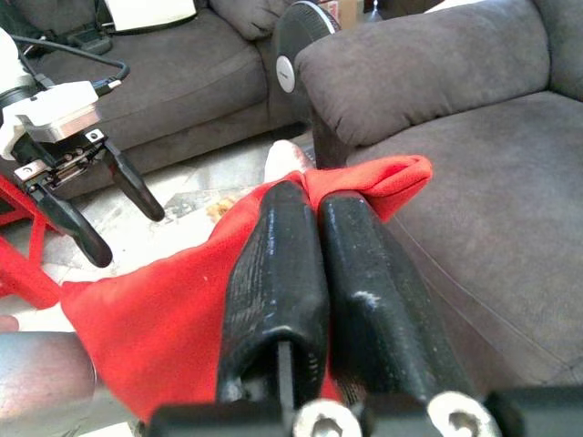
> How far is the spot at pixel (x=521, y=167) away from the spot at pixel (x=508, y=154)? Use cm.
The spot at pixel (x=521, y=167) and the spot at pixel (x=508, y=154) are 3.7 cm apart.
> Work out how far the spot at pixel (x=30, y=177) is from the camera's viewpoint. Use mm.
Looking through the camera, the spot at pixel (x=30, y=177) is about 263 mm away.
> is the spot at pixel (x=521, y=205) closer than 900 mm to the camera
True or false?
true
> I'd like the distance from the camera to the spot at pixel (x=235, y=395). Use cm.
The spot at pixel (x=235, y=395) sits 6.5 cm from the camera.
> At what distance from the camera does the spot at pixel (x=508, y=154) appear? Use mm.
Measured from the camera, the spot at pixel (x=508, y=154) is 573 mm away.
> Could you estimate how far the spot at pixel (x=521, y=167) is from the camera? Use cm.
The spot at pixel (x=521, y=167) appears at a camera distance of 54.6 cm.
